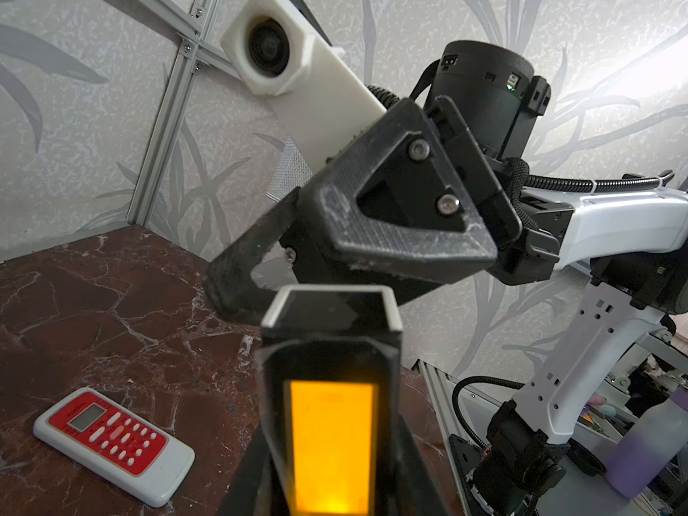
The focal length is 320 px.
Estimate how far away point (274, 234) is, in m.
0.12
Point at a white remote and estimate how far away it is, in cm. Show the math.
Location: (88, 427)
Edge pixels: (53, 406), (180, 482)
Span in the image = sqrt((180 - 53)**2 + (482 - 406)**2) = 148 px
Actual span ~ 13.4 cm
Depth = focal length * actual span / span in the image = 320 * 13.4 / 148 = 29.0 cm
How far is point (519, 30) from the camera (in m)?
0.61
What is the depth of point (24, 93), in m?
0.41
